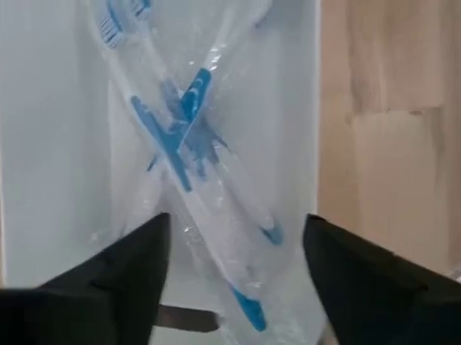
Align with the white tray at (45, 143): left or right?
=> left
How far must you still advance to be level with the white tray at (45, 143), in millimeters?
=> 59
